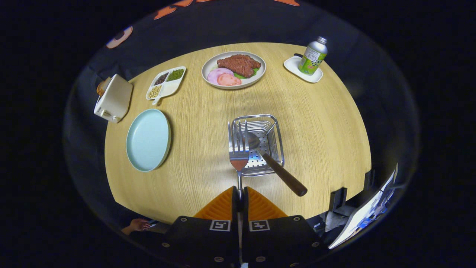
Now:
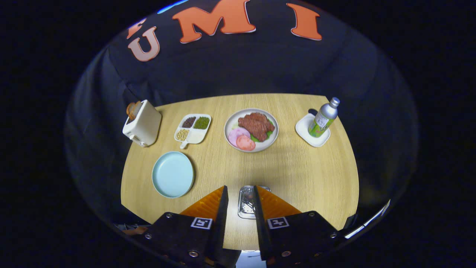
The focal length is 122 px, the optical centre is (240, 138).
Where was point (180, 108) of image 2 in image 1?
[151, 73]
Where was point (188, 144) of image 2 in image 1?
[161, 99]
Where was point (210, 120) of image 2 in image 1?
[185, 69]
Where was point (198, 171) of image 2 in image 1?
[176, 124]
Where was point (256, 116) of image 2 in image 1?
[237, 56]
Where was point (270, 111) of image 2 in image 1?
[253, 53]
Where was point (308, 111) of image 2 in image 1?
[294, 54]
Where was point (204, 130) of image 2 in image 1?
[179, 79]
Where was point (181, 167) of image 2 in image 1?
[156, 128]
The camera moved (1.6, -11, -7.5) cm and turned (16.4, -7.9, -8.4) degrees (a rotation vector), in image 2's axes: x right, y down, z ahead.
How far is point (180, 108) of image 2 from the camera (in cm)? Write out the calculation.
Match in image 1: (151, 73)
Lens distortion: too large to triangulate
Estimated depth ≈ 62.8 cm
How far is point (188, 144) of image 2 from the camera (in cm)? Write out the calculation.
Match in image 1: (161, 99)
Lens distortion: too large to triangulate
Estimated depth ≈ 48.1 cm
